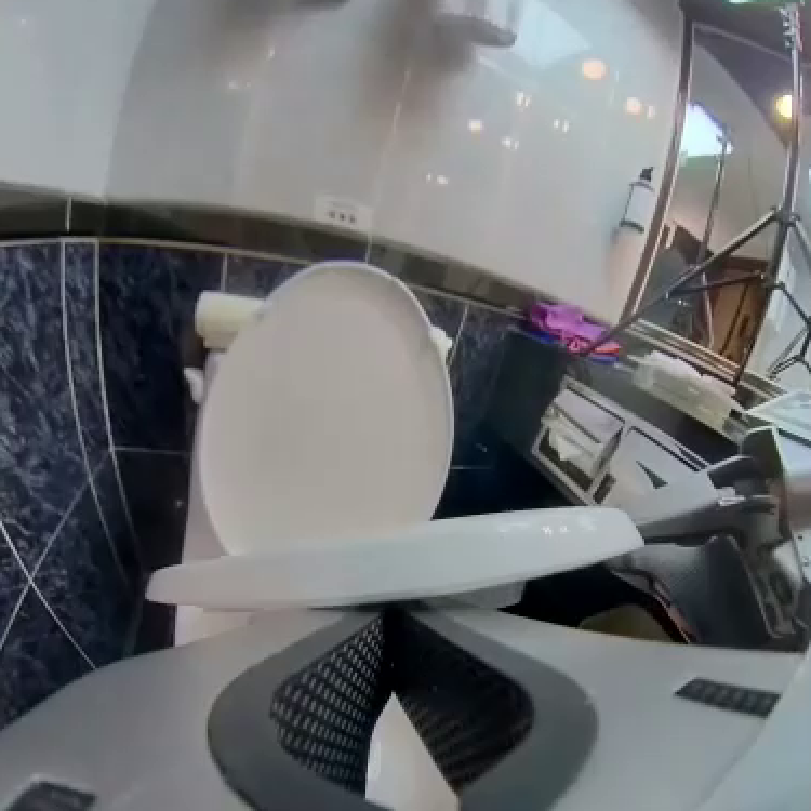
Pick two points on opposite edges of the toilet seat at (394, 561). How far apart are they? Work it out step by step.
Real size ≈ 1.9 cm
Endpoints: (390, 533), (400, 600)
Size in pixels = √((400 - 390)² + (600 - 533)²) = 68 px
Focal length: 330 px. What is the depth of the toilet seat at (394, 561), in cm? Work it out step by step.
Distance = focal length × real size / size in pixels = 330 × 1.9 / 68 = 9.2 cm
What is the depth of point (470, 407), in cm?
76.0
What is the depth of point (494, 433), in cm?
74.1
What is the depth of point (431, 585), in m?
0.081
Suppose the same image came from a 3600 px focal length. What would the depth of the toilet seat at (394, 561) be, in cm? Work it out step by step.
Distance = focal length × real size / size in pixels = 3600 × 1.9 / 68 = 100.6 cm
